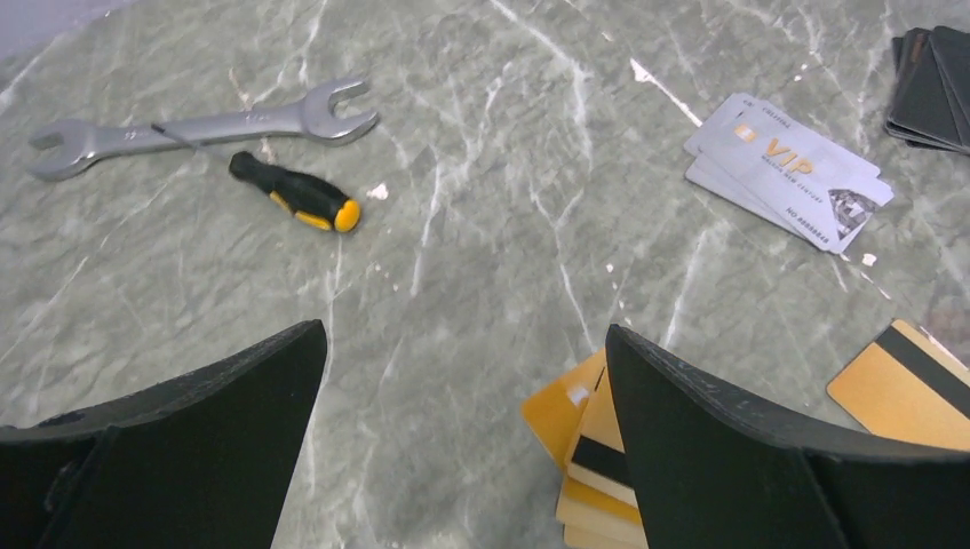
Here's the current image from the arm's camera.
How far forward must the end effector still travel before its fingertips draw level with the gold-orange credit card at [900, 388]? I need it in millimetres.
20 mm
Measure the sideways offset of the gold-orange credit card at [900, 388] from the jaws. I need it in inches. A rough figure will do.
right 8 in
